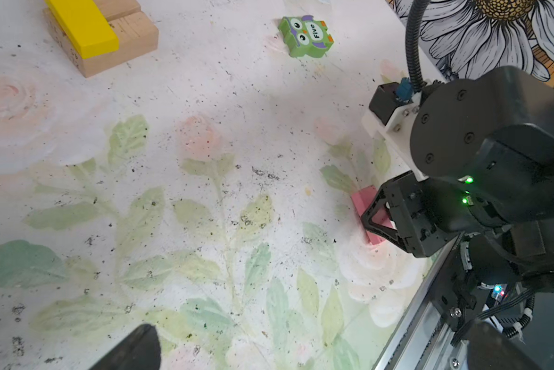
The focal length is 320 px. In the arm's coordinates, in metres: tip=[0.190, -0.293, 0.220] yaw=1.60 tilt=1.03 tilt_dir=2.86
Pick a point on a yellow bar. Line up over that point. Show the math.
Yellow bar: pixel (80, 17)
Going straight down, the gripper lands at: (196, 347)
Gap right in the picture ≈ -0.138 m
Gap up in the picture ≈ 0.230 m
Picture right, in the arm's axes = (cos(yaw), sin(yaw)) = (cos(1.60), sin(1.60)) = (-0.029, 1.000)
Picture up, in the arm's axes = (-sin(yaw), cos(yaw)) = (-1.000, -0.029)
Move = gap right × picture right + gap up × picture up = -0.138 × (-0.029, 1.000) + 0.230 × (-1.000, -0.029) = (-0.226, -0.145) m
Target = tip + move = (0.190, -0.293) + (-0.226, -0.145) = (-0.036, -0.438) m
Length of the move = √((-0.226)² + (-0.145)²) = 0.269 m
Lined up before moving (within 0.02 m)? 0.269 ≥ 0.02, so no
